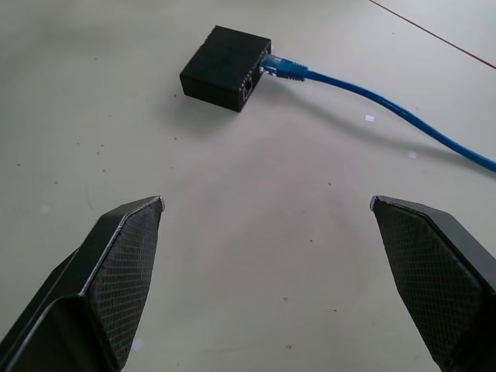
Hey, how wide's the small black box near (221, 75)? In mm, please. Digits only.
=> 48
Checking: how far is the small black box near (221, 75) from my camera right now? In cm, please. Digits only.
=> 20.1
